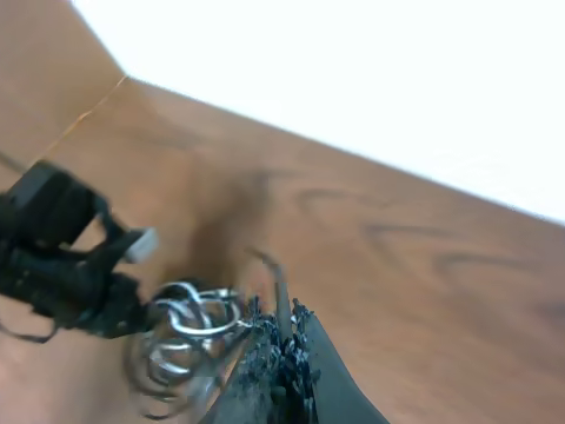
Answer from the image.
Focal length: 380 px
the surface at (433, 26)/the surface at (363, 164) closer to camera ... the surface at (433, 26)
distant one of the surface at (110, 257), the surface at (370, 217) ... the surface at (370, 217)
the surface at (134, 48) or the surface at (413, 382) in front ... the surface at (413, 382)
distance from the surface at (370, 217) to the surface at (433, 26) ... 240 mm
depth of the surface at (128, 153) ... 752 mm
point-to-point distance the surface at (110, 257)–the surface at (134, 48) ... 555 mm
